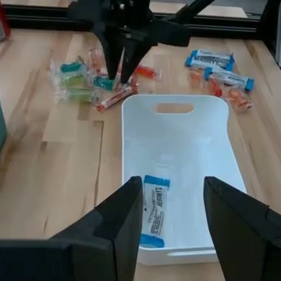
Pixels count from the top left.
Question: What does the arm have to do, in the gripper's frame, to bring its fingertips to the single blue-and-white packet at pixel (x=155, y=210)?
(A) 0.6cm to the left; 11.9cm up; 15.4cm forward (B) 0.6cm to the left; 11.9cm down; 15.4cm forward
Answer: (B) 0.6cm to the left; 11.9cm down; 15.4cm forward

